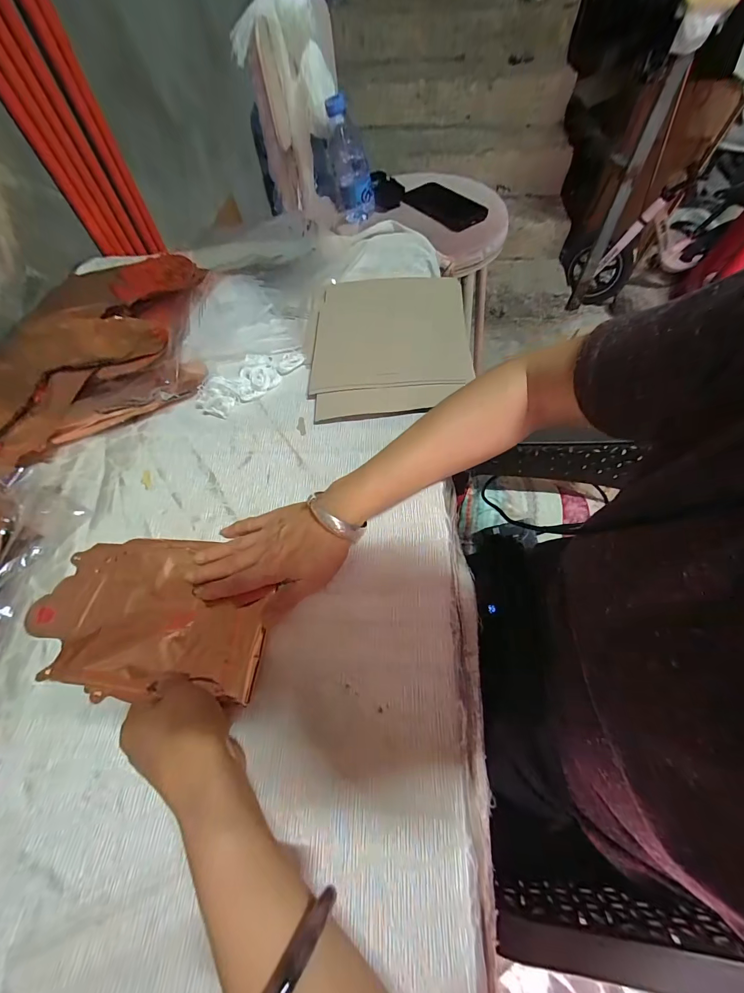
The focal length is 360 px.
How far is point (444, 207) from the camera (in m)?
0.67
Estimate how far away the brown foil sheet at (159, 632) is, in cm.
33.8
